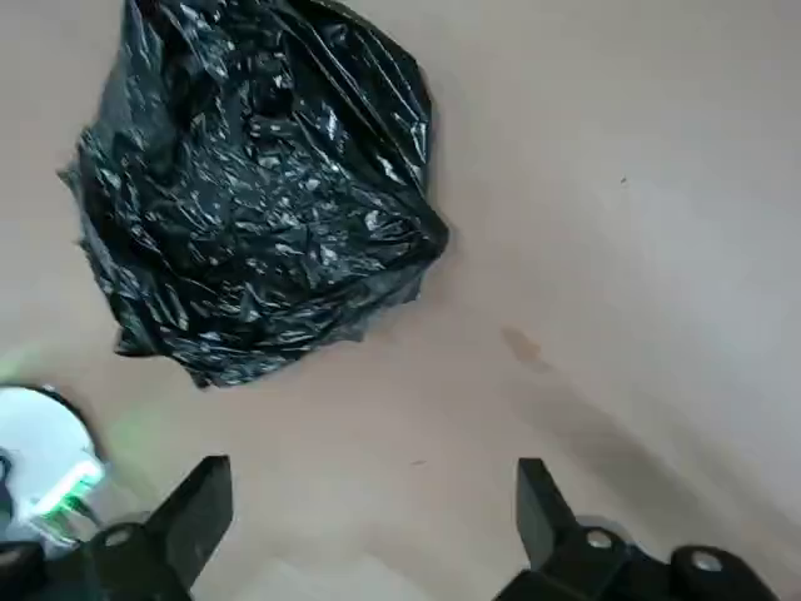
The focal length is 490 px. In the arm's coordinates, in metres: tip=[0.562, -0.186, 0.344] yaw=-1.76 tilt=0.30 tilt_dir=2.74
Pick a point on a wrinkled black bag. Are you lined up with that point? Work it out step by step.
Wrinkled black bag: at (245, 175)
Spot straight below the gripper: (420, 228)
Gap right in the picture ≈ -0.169 m
Gap up in the picture ≈ 0.037 m
Picture right, in the arm's axes = (cos(yaw), sin(yaw)) = (cos(-1.76), sin(-1.76)) = (-0.188, -0.982)
Picture up, in the arm's axes = (-sin(yaw), cos(yaw)) = (0.982, -0.188)
Move = gap right × picture right + gap up × picture up = -0.169 × (-0.188, -0.982) + 0.037 × (0.982, -0.188) = (0.068, 0.159) m
Target = tip + move = (0.562, -0.186) + (0.068, 0.159) = (0.630, -0.027) m
Length of the move = √(0.068² + 0.159²) = 0.173 m
Lined up (within 0.02 m)? 0.173 ≥ 0.02, so no
